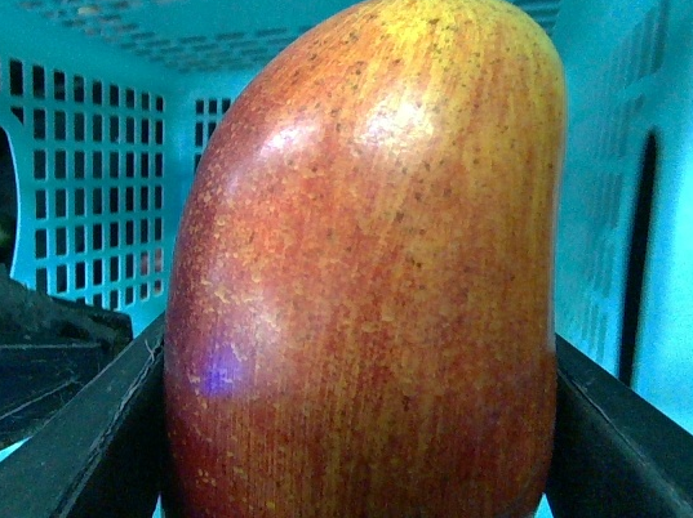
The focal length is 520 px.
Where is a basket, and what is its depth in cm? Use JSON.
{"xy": [60, 43], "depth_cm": 34.0}
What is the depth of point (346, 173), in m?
0.06
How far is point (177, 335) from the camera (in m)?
0.07
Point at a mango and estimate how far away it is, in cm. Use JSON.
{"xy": [369, 260], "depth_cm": 6.1}
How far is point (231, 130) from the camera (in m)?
0.07
